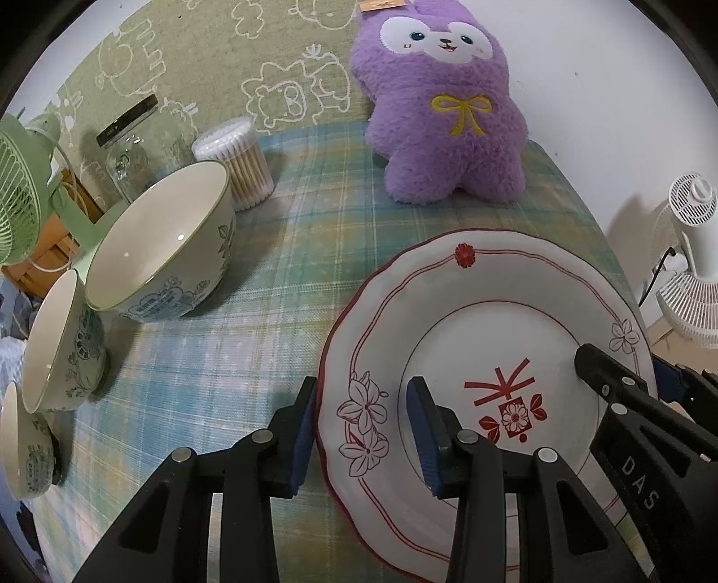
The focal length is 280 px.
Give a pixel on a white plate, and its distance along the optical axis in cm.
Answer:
(493,323), 13.8 cm

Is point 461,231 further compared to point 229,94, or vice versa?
point 229,94

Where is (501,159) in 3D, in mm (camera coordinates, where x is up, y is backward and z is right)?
(111, -160, 101)

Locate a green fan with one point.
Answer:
(18, 197)

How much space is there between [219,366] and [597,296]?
0.227 metres

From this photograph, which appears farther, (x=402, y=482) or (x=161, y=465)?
(x=402, y=482)

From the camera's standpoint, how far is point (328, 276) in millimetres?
173

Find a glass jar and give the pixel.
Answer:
[130, 148]

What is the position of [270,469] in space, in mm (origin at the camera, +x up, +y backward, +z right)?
(-46, -68, -27)

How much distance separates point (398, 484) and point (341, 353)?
0.061 meters

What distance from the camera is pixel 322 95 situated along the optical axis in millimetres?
239

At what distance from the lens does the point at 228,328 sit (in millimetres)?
163

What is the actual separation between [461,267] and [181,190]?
199 millimetres

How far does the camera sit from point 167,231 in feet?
0.545

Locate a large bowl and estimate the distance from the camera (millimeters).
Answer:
(166, 251), 168 millimeters

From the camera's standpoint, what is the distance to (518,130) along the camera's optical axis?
15.1cm

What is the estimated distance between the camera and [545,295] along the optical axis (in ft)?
0.430

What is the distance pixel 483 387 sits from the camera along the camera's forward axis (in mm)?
123

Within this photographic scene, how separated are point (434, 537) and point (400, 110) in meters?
0.240

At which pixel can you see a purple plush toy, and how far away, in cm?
(444, 116), 14.4 cm

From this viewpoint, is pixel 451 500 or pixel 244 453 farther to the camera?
pixel 451 500

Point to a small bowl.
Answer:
(22,444)

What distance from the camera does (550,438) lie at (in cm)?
10.5
